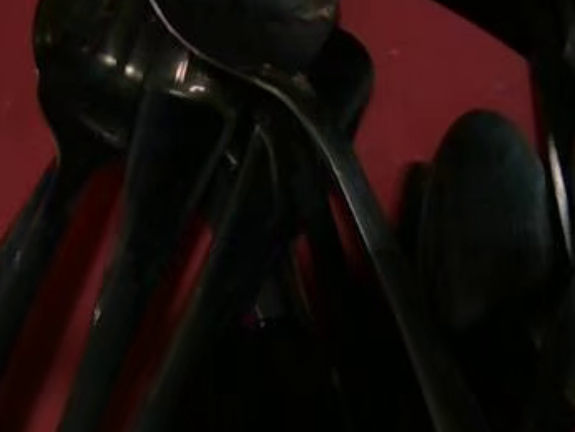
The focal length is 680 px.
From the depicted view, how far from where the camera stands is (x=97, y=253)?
10.3 centimetres

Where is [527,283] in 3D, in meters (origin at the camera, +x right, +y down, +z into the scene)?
(0.038, 0.011, 0.113)

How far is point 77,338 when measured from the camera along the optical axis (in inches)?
3.98

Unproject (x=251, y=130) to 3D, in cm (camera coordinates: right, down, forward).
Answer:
(-0.6, -1.3, 10.9)

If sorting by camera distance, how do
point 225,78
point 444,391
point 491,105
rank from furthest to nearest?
point 491,105 → point 225,78 → point 444,391

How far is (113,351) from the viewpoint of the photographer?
90 millimetres

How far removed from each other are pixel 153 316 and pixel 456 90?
85 millimetres

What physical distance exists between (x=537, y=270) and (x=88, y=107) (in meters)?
0.07

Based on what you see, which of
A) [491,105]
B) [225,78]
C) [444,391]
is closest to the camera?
[444,391]

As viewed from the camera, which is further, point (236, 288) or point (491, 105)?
point (491, 105)

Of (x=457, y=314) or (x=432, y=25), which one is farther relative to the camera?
(x=432, y=25)

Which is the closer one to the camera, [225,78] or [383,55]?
[225,78]

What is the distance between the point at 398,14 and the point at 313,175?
0.06 metres

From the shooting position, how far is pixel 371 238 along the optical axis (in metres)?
0.10

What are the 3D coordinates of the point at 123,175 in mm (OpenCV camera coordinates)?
(-25, -6, 104)

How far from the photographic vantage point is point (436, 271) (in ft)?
0.37

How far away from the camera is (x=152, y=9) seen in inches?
4.29

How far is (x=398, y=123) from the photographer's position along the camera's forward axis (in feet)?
0.48

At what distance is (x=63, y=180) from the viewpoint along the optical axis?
0.327 ft

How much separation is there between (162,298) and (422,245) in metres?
0.04

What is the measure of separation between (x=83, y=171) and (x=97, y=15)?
25mm

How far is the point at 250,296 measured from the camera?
0.10 meters

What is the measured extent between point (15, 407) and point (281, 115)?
59 millimetres
